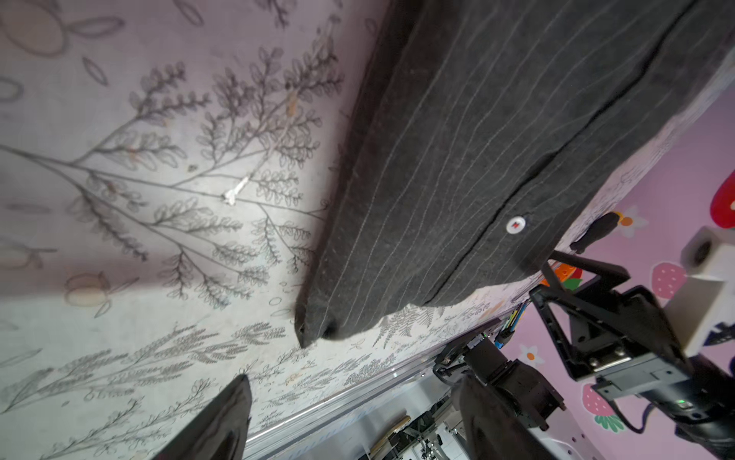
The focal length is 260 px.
Q1. How far must the jaws travel forward to reach the level of the fern-printed table cover seen at 159,179 in centimetres?
A1. 1.3 cm.

Q2. how far left-right is the fern-printed table cover seen at 159,179 relative to the hand
(in centimetres)
A2. 5.7 cm to the left.

Q3. tool tip to the pale button seen at 516,225, in tool frame
(in centimetres)
A3. 9.9 cm to the right, 2.3 cm up and 8.3 cm forward in the gripper frame.

Q4. The dark pinstriped shirt seen at 497,151: left or right of the hand?
A4. That's right.

Q5. How much does the wrist need to advance for the fingertips to be even with the dark pinstriped shirt seen at 497,151 in centimetres?
A5. Around 4.8 cm to go.

Q6. Where's the metal rail seen at 358,400 relative to you, gripper frame, all three ways in centimetres?
A6. Go 0.2 cm to the right, 23.6 cm down and 14.9 cm forward.

